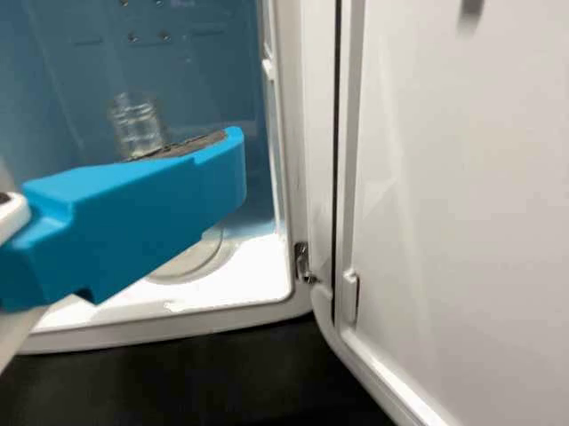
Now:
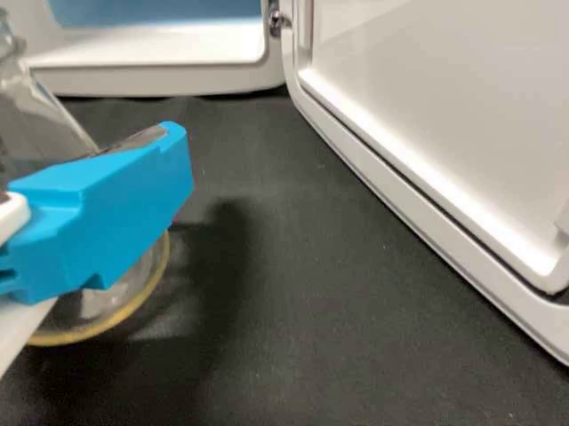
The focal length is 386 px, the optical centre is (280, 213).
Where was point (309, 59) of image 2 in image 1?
[354, 326]
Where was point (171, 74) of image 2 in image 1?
[188, 319]
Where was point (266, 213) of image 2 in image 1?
out of view
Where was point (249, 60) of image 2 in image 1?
[273, 300]
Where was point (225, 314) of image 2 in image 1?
out of view
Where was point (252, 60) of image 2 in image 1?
[276, 300]
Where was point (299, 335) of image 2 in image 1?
out of view
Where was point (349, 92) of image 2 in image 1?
[419, 389]
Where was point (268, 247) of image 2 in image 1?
out of view
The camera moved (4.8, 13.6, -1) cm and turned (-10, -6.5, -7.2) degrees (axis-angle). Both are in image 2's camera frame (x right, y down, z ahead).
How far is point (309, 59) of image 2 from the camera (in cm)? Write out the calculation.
Match in image 1: (354, 326)
Lens distortion: small
With the camera's turn undone = (354, 326) rotated by (10, 6.5, 7.2) degrees = (386, 269)
Disparity in y = 269 - 59 = 210 px
Pixels from centre = 269 - 213 = 56 px
Depth = (focal length × move down - pixels from centre × move ahead) / disparity = (386 × 13.6 - 56 × (-1)) / 210 = (5249.6 - (-56)) / 210 = 5305.6 / 210 = 25.3 cm
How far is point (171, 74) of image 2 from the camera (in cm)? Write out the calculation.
Match in image 1: (188, 319)
Lens distortion: small
With the camera's turn undone = (188, 319) rotated by (10, 6.5, 7.2) degrees = (227, 239)
Disparity in y = 239 - 74 = 165 px
Pixels from centre = 239 - 213 = 26 px
Depth = (focal length × move down - pixels from centre × move ahead) / disparity = (386 × 13.6 - 26 × (-1)) / 165 = (5249.6 - (-26)) / 165 = 5275.6 / 165 = 32.0 cm
